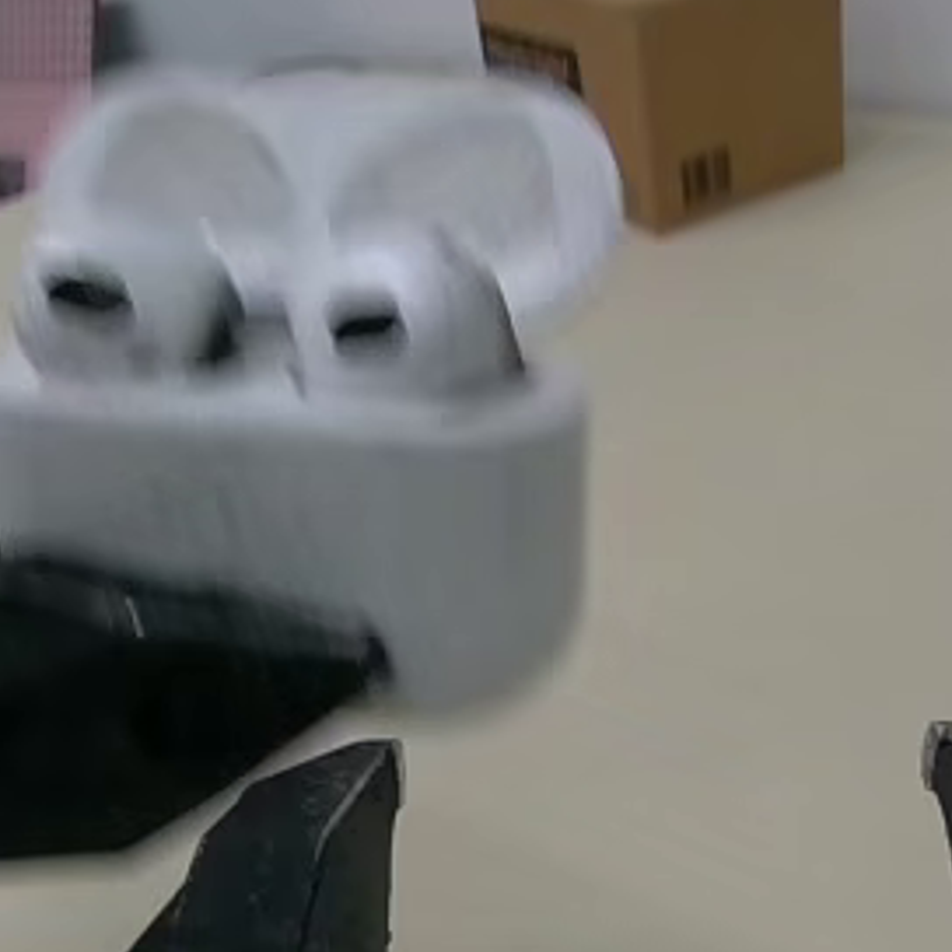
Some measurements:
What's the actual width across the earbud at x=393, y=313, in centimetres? Around 1.9 centimetres
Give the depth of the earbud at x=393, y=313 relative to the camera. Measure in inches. Around 4.7 inches
